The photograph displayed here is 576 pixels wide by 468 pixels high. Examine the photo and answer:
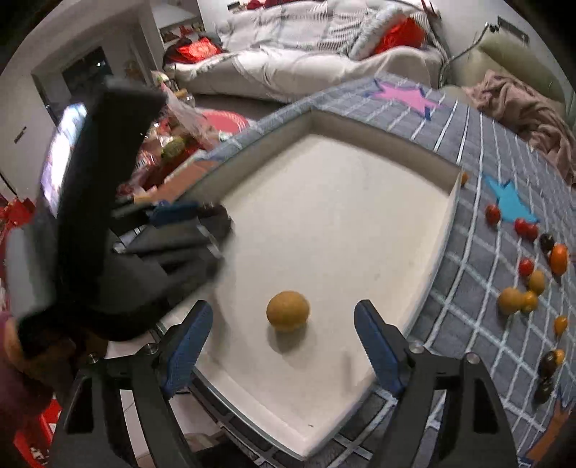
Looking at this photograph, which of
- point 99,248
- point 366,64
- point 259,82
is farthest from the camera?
point 259,82

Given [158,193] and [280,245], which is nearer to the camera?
[280,245]

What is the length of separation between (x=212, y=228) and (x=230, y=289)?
0.163 ft

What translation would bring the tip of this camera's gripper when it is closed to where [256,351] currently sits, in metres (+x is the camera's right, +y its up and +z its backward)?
(-0.019, -0.035, -0.010)

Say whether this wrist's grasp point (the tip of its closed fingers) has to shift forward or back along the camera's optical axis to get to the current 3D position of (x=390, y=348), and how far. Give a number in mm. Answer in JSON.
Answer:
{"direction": "back", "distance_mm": 58}

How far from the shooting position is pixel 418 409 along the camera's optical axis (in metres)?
0.042

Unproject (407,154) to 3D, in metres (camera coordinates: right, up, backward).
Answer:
(0.140, 0.102, -0.205)

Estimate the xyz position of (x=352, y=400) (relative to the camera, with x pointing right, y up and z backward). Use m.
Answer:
(0.045, -0.100, -0.113)

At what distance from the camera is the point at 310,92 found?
1001 millimetres

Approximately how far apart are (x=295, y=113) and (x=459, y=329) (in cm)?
35.4

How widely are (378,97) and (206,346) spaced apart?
0.488 m

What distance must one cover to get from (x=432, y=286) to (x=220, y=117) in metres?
0.932

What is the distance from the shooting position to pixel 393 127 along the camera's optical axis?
0.271m

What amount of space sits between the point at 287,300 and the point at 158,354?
0.270 ft

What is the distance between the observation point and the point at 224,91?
4.953 ft

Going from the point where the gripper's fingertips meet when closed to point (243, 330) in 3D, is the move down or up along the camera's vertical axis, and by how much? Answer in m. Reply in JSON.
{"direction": "down", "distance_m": 0.023}

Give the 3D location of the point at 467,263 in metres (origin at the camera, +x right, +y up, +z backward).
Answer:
(0.166, -0.016, -0.148)

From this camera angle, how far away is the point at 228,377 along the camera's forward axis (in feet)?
0.428

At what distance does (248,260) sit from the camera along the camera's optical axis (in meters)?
0.177

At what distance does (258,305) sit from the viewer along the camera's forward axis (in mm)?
156

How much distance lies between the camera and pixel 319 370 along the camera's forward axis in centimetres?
12.7

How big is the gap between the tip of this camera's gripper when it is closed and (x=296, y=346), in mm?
33

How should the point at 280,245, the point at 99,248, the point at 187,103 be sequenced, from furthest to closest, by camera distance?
the point at 187,103
the point at 280,245
the point at 99,248

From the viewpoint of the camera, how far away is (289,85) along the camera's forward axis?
105.4 cm

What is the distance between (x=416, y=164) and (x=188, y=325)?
255mm

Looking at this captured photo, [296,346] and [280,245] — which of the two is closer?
[296,346]

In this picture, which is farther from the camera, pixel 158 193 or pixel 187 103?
pixel 187 103
